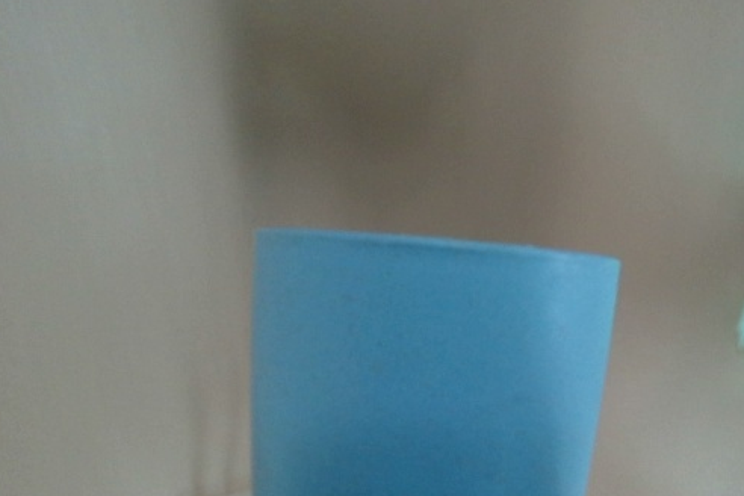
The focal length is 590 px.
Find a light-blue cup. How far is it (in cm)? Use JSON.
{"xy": [430, 372], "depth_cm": 9.0}
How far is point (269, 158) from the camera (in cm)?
34.3
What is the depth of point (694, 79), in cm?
42.8
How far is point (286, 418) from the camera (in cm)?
9.8
